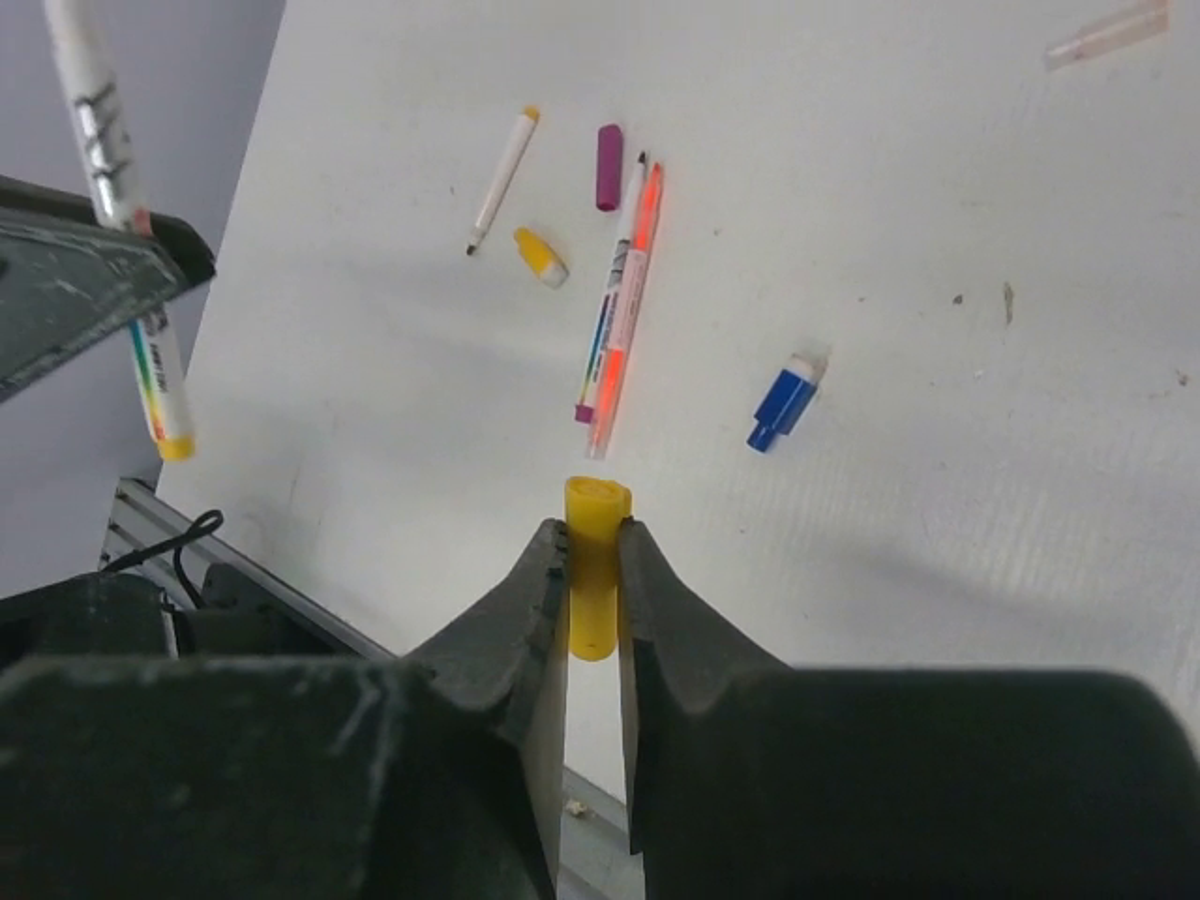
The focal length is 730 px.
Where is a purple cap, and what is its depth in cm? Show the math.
Position in the image: (610, 141)
Edges: (606, 211), (612, 125)
Size in pixels = √((612 − 606)² + (211 − 125)²) = 86 px
Actual size ≈ 4.4 cm
Depth = focal length × actual size ÷ size in pixels = 730 × 4.4 ÷ 86 = 37.3 cm
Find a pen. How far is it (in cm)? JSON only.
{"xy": [81, 55], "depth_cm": 15.3}
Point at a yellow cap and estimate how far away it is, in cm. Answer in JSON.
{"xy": [597, 505], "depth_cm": 14.1}
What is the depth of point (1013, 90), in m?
0.261
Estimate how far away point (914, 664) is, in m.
0.252
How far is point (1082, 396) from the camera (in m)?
0.235
